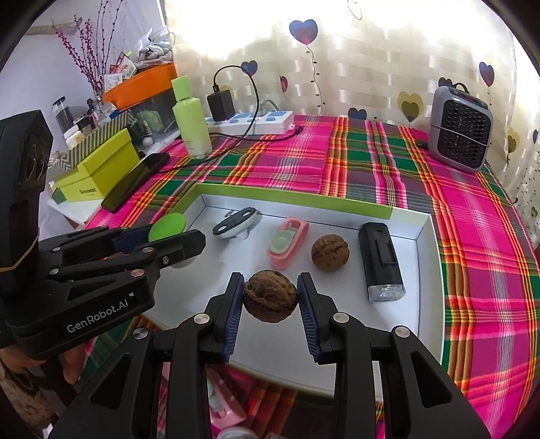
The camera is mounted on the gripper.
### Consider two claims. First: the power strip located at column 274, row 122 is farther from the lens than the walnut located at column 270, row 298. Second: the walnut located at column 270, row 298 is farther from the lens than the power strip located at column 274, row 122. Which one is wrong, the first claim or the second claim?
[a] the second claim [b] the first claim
a

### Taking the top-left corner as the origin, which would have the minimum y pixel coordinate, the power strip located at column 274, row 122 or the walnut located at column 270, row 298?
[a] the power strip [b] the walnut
a

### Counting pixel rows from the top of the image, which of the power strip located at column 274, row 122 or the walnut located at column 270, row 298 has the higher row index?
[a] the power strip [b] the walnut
b

